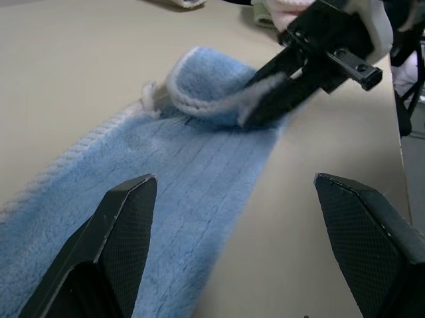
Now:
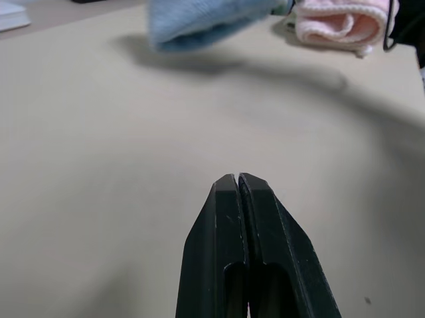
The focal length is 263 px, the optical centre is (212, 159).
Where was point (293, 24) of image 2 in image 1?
[269, 20]
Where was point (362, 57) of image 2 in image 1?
hidden
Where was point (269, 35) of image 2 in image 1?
[244, 29]
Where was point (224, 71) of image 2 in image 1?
hidden
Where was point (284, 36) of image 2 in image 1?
[259, 31]
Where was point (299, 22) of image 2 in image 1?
[275, 18]
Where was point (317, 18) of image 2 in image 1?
[293, 14]
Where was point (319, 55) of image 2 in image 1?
hidden
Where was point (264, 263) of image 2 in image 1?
on the gripper
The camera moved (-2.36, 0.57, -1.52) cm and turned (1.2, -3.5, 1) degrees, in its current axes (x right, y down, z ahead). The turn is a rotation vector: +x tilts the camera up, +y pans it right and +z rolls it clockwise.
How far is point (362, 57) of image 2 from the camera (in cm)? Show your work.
Match in image 1: hidden, so can't triangulate
Depth ≈ 41.9 cm
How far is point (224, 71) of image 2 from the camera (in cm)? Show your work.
Match in image 1: hidden, so can't triangulate
Depth ≈ 33.5 cm
